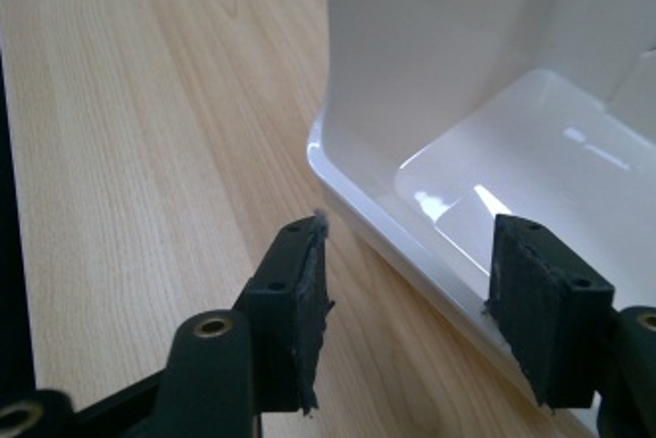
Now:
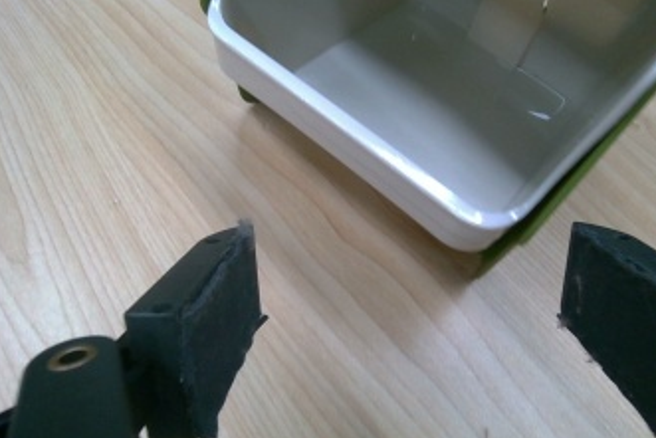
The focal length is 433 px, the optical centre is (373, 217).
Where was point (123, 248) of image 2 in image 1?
[400, 197]
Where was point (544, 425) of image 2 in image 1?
out of view
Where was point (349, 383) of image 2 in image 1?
hidden
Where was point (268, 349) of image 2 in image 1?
hidden
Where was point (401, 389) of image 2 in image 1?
out of view
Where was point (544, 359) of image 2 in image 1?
out of view
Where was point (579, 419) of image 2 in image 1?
out of view
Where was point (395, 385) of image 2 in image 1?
out of view
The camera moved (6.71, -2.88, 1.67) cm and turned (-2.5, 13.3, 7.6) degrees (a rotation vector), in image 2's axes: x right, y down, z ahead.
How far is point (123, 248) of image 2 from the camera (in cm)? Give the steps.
Same point in image 1: (400, 197)
Lens distortion: small
Corrected for the turn = (400, 197) rotated by (2.5, -13.3, -7.6) degrees = (295, 181)
Shift in x = 295 − 123 = 172 px
Pixels from centre = 295 − 373 = -78 px
Depth = (focal length × move right − pixels from centre × move ahead) ÷ shift = (433 × 6.71 − (-78) × 1.67) ÷ 172 = (2905.43 − (-130.26)) ÷ 172 = 3035.69 ÷ 172 = 17.6 cm
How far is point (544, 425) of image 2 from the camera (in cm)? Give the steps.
Same point in image 1: out of view, so can't triangulate
Depth by eye ≈ 16.9 cm
